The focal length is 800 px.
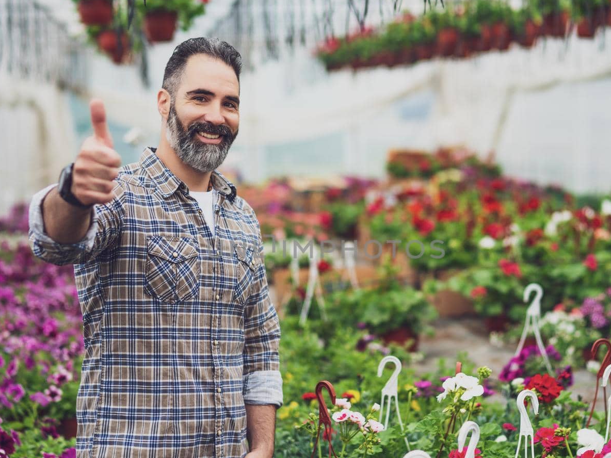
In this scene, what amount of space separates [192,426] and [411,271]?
15.5ft

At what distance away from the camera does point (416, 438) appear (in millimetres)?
2477

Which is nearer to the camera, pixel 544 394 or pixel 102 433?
pixel 102 433

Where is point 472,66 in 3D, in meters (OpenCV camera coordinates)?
(2.85, -2.77, 13.76)

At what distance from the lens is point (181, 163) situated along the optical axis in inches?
67.7

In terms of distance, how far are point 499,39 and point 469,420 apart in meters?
6.59

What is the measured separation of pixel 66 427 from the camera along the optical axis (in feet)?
10.4

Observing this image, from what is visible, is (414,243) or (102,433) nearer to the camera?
(102,433)

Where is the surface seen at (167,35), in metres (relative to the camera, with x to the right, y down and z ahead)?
(-0.95, -1.33, 5.59)

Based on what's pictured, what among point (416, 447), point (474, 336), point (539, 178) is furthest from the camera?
point (539, 178)

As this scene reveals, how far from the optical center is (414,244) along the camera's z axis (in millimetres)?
6122

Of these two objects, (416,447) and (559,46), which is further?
(559,46)

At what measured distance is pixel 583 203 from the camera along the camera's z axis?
30.3ft

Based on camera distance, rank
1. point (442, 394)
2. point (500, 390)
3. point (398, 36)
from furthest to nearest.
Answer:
1. point (398, 36)
2. point (500, 390)
3. point (442, 394)

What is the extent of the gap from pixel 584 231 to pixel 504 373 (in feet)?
9.50

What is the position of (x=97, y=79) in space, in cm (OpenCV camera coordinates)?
(-472, -340, 1848)

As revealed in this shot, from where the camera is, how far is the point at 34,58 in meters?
11.2

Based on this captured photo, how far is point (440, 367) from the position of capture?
3.41 meters

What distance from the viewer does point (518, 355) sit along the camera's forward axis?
2975 millimetres

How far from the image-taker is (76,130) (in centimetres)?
1949

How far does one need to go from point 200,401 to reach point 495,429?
923mm

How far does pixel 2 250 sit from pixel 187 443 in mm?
5695

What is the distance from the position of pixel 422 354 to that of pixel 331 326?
0.56 meters
